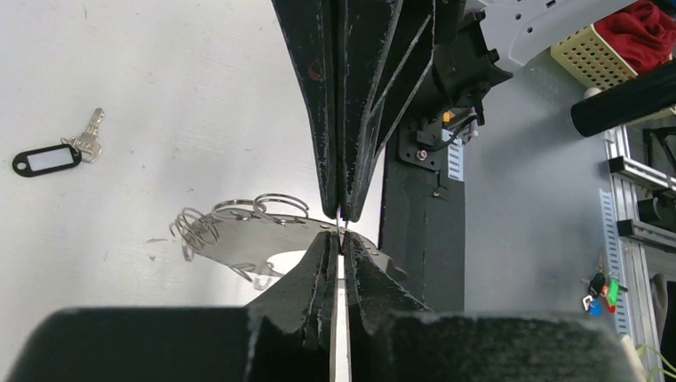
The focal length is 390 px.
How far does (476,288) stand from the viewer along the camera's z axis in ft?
1.659

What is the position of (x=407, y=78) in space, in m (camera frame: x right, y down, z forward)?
(0.028, -0.046, 0.156)

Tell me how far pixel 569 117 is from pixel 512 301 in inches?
15.53

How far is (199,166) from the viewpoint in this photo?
387 millimetres

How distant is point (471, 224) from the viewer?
0.530 metres

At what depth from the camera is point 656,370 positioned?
63.5 centimetres

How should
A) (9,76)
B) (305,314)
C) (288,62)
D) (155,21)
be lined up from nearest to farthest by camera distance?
(305,314), (9,76), (155,21), (288,62)

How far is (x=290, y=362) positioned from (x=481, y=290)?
512mm

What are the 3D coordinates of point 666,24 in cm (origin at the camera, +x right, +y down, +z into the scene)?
(64.8, -32.8, 74.0)

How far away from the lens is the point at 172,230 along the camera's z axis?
36.0cm

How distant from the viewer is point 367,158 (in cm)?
14.2

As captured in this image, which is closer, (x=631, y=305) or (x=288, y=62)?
(x=288, y=62)

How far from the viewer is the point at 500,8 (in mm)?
413

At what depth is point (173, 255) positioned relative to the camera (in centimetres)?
35.5

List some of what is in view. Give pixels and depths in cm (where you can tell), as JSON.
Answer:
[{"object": "key", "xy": [48, 159], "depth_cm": 32.9}, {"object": "keyring", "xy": [230, 241]}]

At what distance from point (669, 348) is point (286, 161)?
85.1 centimetres

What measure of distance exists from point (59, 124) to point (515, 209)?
57.4cm
